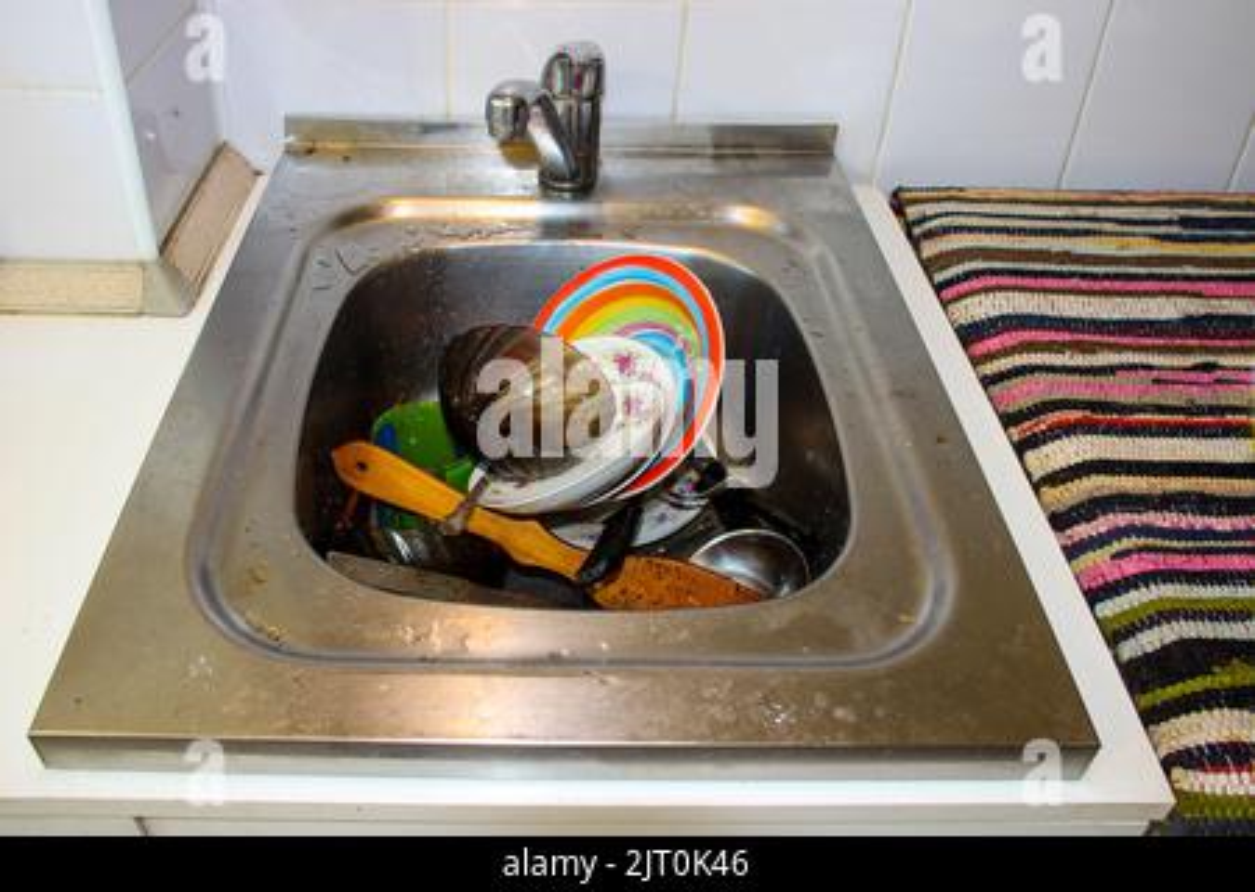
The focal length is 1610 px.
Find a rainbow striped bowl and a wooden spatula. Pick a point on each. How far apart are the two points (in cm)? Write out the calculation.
Rainbow striped bowl: pixel (656, 324), depth ≈ 108.9 cm
Wooden spatula: pixel (534, 539), depth ≈ 98.7 cm
Gap across the image ≈ 15.9 cm
Depth gap = 108.9 − 98.7 = 10.2 cm
Distance = √(gap across the image² + depth gap²) = √(15.9² + 10.2²) = 18.9 cm
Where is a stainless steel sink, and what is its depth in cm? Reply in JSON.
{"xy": [559, 675], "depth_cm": 78.7}
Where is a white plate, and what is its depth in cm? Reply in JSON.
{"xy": [617, 444], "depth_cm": 100.6}
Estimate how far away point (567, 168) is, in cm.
110.8
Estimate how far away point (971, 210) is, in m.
1.132
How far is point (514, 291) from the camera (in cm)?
111.4
